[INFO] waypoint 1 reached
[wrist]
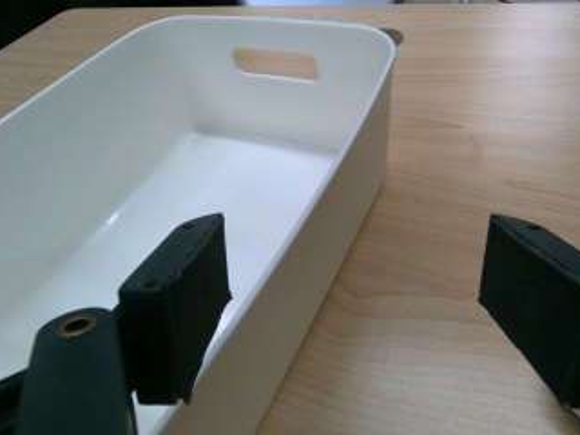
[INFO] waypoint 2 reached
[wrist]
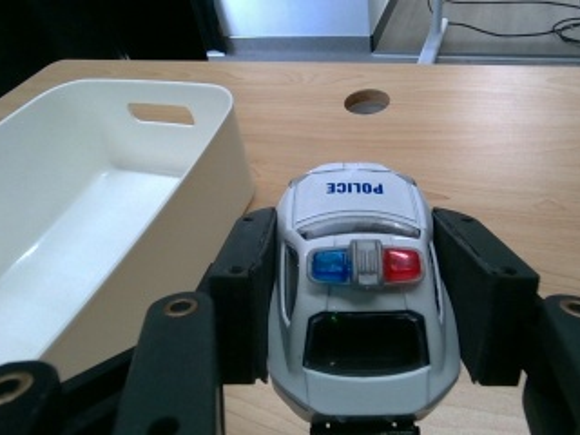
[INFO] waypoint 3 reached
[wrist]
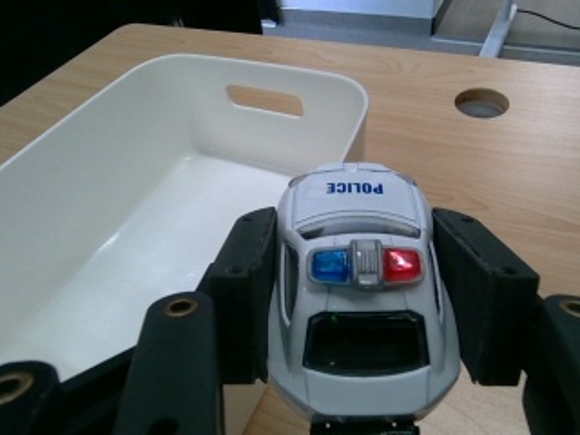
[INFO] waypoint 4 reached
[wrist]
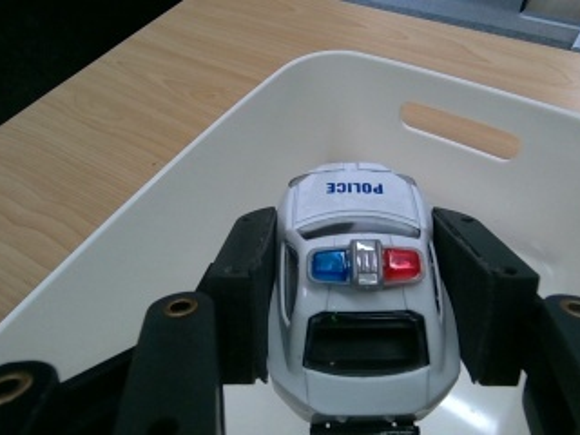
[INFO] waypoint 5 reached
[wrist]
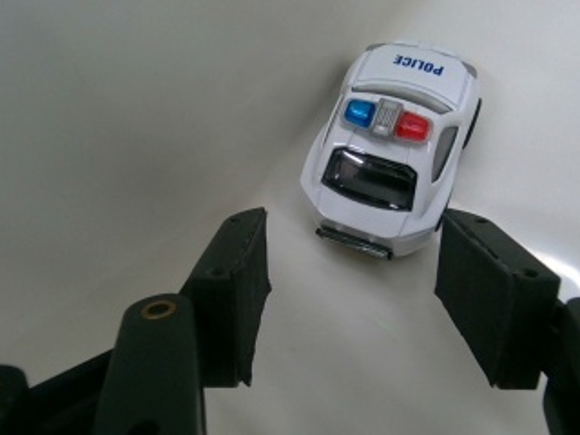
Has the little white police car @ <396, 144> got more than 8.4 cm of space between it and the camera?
Yes
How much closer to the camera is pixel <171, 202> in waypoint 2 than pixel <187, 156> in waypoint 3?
14.4 cm
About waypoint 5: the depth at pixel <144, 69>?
About 7.6 cm
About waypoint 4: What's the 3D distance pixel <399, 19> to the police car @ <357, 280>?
About 41.9 cm
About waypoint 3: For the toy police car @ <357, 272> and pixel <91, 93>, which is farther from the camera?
Pixel <91, 93>
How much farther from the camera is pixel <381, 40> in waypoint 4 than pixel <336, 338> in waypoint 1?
18.5 cm
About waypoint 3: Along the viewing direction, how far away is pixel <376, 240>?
About 8.0 cm
